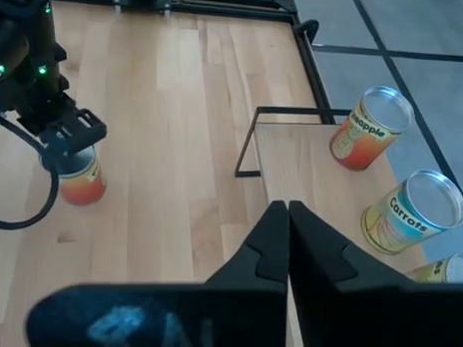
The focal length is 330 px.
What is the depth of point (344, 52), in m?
2.21
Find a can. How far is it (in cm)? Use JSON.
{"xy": [379, 119], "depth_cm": 38.0}
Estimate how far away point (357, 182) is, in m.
0.45
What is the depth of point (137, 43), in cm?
68.8
